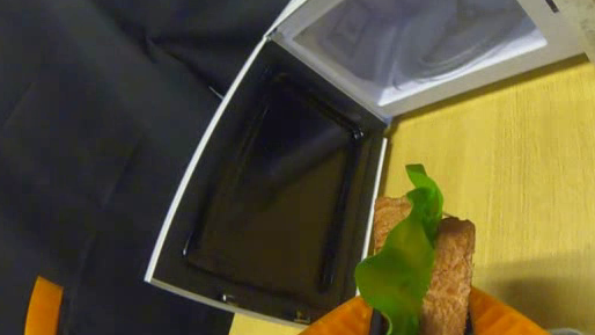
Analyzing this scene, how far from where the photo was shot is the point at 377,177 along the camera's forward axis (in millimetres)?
463

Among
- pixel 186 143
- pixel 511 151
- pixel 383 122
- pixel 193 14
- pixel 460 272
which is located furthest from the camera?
pixel 186 143

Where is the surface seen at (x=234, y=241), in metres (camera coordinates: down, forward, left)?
(0.074, 0.325, 0.059)

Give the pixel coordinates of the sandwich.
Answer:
(427, 291)

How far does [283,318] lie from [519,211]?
0.239 metres

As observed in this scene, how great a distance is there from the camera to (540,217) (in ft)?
0.869

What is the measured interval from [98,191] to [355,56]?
1.159 meters

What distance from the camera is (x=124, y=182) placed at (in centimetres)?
130.2

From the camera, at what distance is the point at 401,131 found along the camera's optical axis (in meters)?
0.498

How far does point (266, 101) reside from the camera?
16.10 inches

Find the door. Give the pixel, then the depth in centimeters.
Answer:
(272,198), 36.8 centimeters

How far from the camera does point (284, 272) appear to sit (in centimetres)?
33.8

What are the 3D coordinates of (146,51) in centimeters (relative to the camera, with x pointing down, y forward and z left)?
(-37.5, 104.1, 49.0)

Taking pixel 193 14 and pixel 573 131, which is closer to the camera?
pixel 573 131

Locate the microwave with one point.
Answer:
(469, 1)

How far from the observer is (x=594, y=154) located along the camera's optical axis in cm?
24.3

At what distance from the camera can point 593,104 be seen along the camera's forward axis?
10.34 inches

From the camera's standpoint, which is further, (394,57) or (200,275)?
(394,57)

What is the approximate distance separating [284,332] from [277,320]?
0.685 ft

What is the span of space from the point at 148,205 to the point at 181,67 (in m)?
0.575
